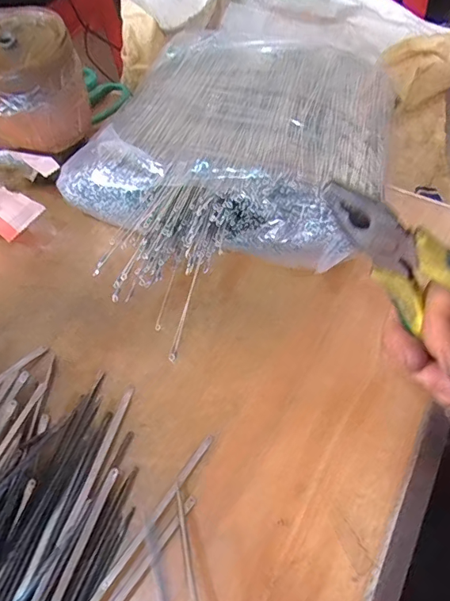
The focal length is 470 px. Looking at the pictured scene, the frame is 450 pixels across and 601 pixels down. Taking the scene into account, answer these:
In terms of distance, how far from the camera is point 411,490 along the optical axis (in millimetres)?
267

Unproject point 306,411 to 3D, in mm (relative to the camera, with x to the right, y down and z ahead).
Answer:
(52, 71, 298)

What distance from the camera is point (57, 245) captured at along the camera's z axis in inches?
14.86

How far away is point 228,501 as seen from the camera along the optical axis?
26.6 cm

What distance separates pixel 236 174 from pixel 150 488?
0.198m

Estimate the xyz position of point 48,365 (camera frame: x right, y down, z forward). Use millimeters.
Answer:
(-118, 44, 312)

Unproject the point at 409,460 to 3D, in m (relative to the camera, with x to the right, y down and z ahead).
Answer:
(0.109, 0.094, 0.274)

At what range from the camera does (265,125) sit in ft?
1.080

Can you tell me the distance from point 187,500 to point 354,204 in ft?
0.603

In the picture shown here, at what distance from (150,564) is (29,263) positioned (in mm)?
234

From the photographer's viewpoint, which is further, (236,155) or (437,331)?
(236,155)

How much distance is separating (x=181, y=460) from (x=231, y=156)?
0.647 ft

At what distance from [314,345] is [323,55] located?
23.6 centimetres

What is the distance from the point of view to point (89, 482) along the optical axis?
0.268m

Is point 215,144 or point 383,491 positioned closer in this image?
point 383,491

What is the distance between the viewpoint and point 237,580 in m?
0.245

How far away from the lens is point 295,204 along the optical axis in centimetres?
29.9

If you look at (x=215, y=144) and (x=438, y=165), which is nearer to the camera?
(x=215, y=144)

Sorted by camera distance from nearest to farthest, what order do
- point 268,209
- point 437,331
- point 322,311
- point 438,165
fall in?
1. point 437,331
2. point 268,209
3. point 322,311
4. point 438,165

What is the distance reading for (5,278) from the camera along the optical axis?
355 millimetres

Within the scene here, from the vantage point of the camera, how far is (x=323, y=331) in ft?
1.064

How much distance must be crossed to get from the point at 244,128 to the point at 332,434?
215mm

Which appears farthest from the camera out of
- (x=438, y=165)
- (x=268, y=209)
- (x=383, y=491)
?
(x=438, y=165)
